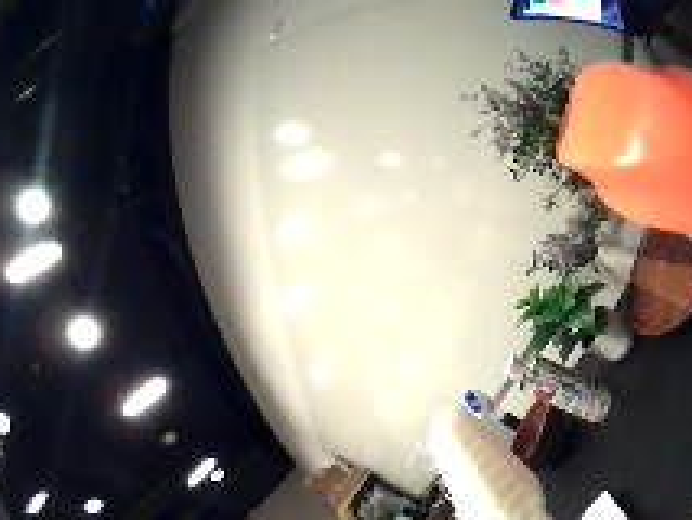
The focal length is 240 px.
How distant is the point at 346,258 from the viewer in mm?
1035

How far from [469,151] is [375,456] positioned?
220.4 centimetres

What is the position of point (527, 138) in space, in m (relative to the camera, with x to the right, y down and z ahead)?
(0.319, -0.245, 0.363)

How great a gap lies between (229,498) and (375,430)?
5.25 metres

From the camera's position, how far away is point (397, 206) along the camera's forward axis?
78.6cm

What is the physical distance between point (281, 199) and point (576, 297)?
118.1cm

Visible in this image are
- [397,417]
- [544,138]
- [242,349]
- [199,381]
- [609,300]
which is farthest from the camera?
[199,381]

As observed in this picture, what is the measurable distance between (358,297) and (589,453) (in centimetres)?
94.8

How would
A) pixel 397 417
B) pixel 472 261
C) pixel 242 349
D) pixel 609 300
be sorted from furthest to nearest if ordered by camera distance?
pixel 242 349, pixel 397 417, pixel 472 261, pixel 609 300

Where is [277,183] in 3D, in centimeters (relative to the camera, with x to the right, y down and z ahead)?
(-32.4, -36.1, 116.6)

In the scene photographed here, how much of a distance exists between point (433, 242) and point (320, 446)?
3235mm

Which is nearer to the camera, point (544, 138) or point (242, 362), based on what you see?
point (544, 138)

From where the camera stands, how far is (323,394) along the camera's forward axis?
1749 millimetres

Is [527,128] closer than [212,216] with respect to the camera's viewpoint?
Yes

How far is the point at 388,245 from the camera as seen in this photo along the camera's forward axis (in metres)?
0.86

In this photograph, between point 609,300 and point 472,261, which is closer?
point 609,300

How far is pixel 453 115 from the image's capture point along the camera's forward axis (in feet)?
1.85

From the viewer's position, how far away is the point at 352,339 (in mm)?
1213

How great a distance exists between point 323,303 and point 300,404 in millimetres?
1723

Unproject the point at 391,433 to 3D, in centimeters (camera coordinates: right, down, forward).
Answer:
(25.8, 111.5, 132.3)

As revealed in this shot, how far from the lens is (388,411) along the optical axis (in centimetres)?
124.6

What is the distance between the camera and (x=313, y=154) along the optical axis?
0.95 meters

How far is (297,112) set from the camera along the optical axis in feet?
3.06
